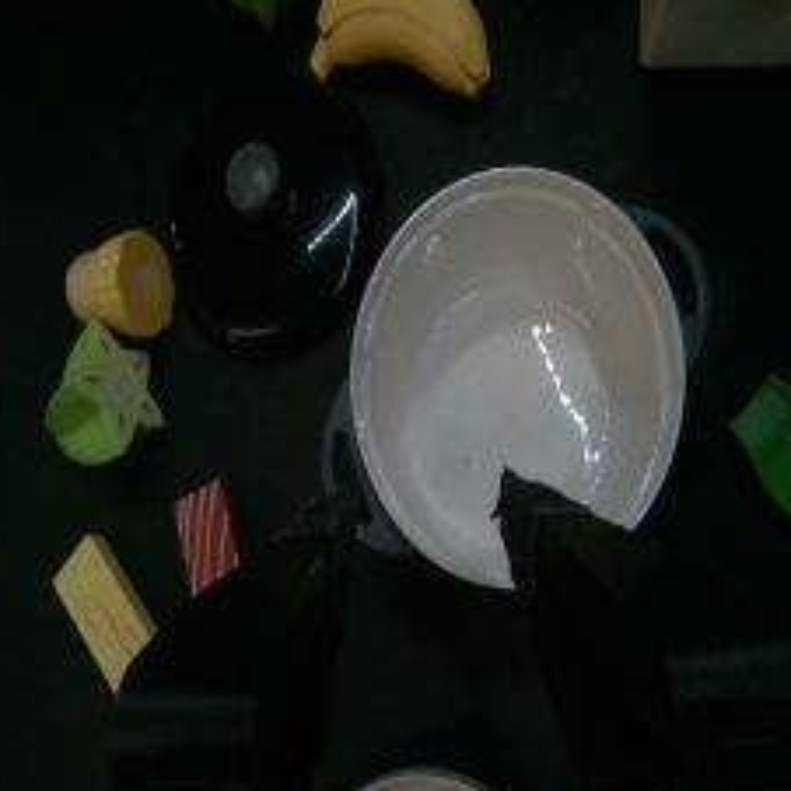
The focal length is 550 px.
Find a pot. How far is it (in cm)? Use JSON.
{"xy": [512, 386], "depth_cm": 25.1}
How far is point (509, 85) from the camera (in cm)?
28.5
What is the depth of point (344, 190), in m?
0.267
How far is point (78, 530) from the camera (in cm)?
27.9
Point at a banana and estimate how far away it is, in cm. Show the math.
Pixel: (400, 36)
Edges: (316, 45), (488, 45)
Size in the image = 488 − 316 = 172 px
Actual size ≈ 8.9 cm
Depth = focal length × actual size ÷ size in the image = 550 × 8.9 ÷ 172 = 28.5 cm
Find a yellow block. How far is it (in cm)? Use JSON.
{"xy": [99, 607], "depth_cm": 25.5}
